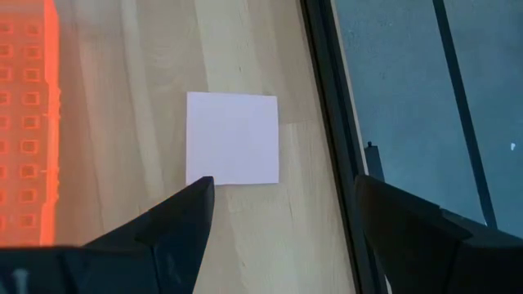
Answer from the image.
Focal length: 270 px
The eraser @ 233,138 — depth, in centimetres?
22.4 centimetres

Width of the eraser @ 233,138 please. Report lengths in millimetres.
78 millimetres

